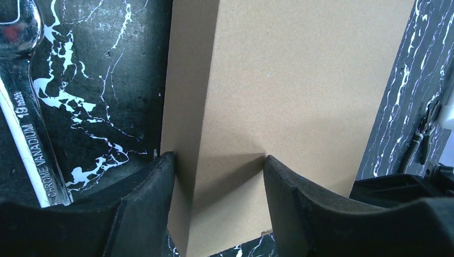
Query: Keeping the silver open-ended steel spanner where it is, which way must the box near [281, 63] be moved to reach it, right or left?
Result: left
Query: For the box near [281, 63] to reach the silver open-ended steel spanner, which vertical direction in the image does it need to move?
Result: up
